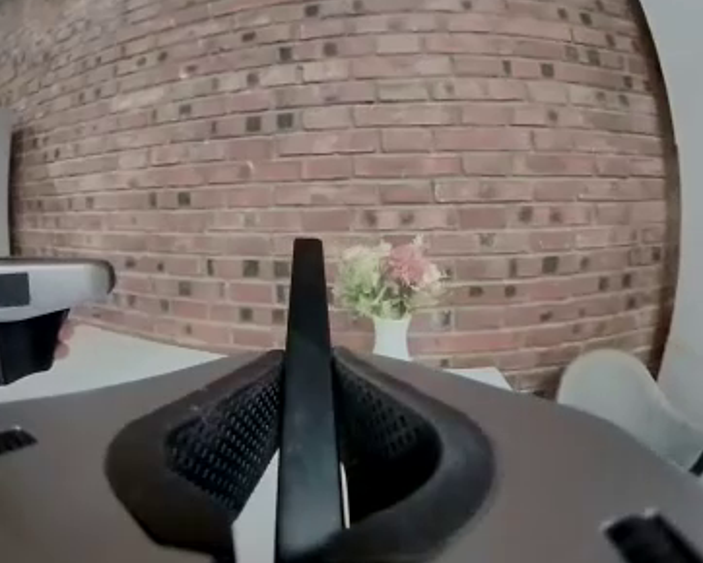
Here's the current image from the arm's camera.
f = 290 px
The range offset of the spot at (368, 348) beyond the spot at (272, 113) is 13.4 centimeters.
A straight line from the spot at (358, 228) to the brick wall at (344, 74) would be 37.6 centimeters long.
Along the camera's viewing axis, the brick wall at (344, 74) is 58.8 centimeters out.
The depth at the spot at (111, 379) is 57.0 centimeters.
Depth-wise, the spot at (358, 228) exceeds the spot at (317, 266) by 54.1 centimeters.
